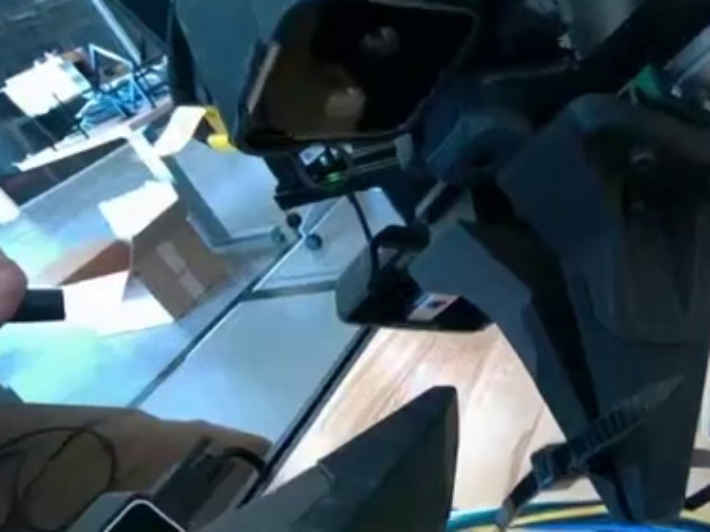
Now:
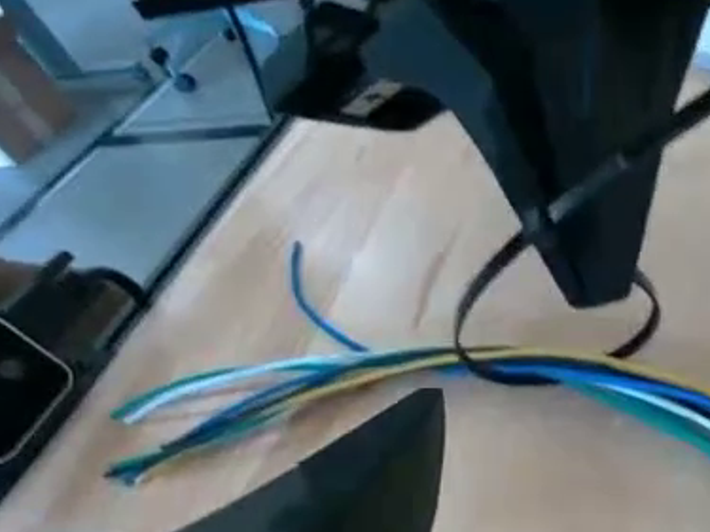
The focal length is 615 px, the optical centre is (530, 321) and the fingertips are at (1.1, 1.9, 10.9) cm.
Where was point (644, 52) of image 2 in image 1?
[677, 257]
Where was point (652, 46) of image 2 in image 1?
[686, 251]
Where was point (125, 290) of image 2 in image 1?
[252, 464]
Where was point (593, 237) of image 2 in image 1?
[634, 456]
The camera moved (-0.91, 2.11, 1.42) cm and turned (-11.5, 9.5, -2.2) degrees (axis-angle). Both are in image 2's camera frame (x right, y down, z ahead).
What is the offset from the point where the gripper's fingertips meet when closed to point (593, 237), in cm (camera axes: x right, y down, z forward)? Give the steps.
Same point in image 1: (634, 456)
Lens distortion: small
Without the rotation = (634, 456) rotated by (11.5, -9.5, 2.2) degrees = (527, 331)
Shift in y = 331 - 237 = 94 px
Pixels from centre = 331 - 321 = 10 px
Depth = (focal length * move down - pixels from centre * move ahead) / shift = (615 * 2.11 - 10 * 1.42) / 94 = (1297.65 - 14.2) / 94 = 1283.45 / 94 = 13.7 cm
Right of the camera = (x - centre x) * depth / focal length = (593 - 530) * 13.7 / 615 = 1.4 cm
Down from the camera = (y - centre y) * depth / focal length = (237 - 321) * 13.7 / 615 = -1.9 cm
Offset = (right, down, depth) - fingertips = (1.4, -1.9, 13.7) - (1.1, 1.9, 10.9) = (0.3, -3.8, 2.8) cm
Between the fingers? no
